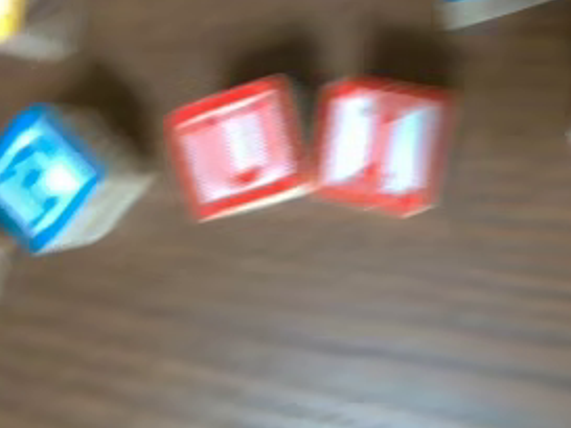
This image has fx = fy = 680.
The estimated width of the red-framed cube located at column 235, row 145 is 3.5 centimeters.
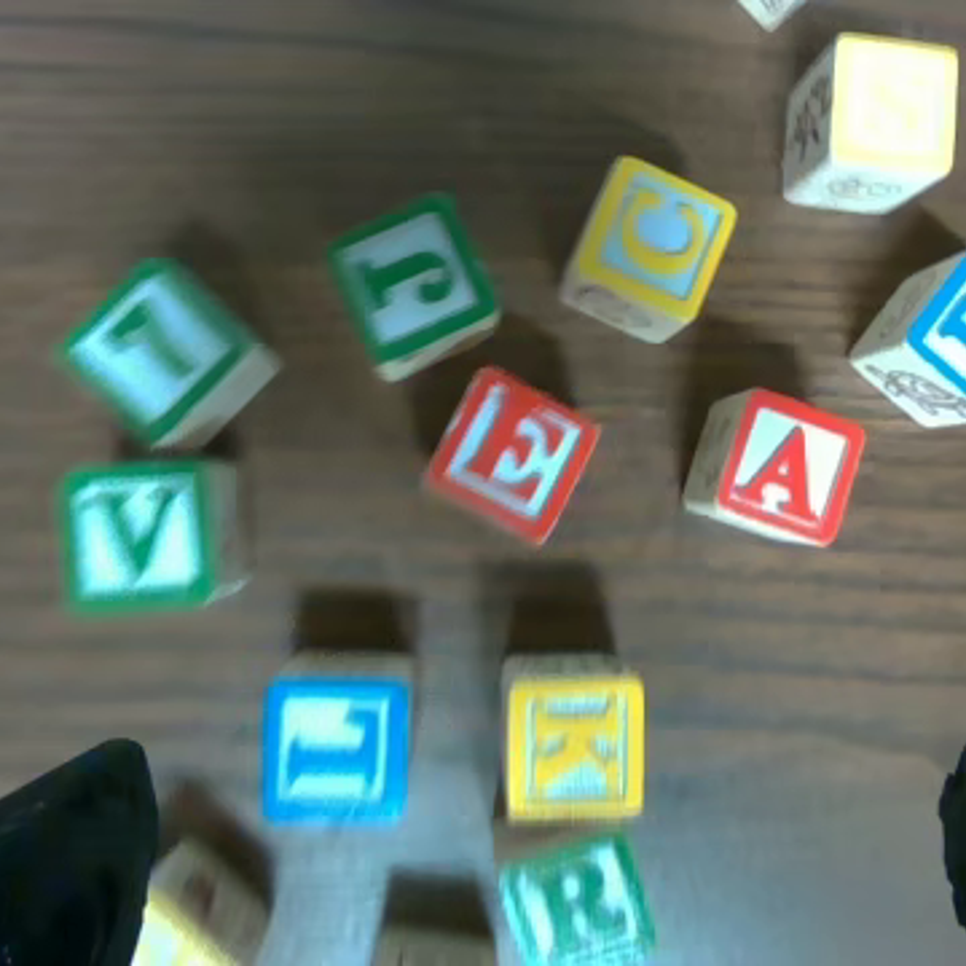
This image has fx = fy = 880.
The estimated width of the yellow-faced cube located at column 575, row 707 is 3.0 centimeters.
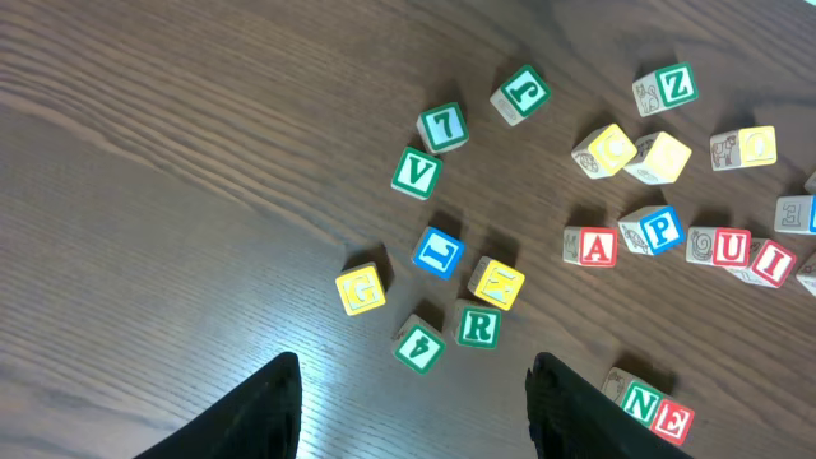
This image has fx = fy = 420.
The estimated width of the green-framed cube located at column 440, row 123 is 3.4 centimeters.
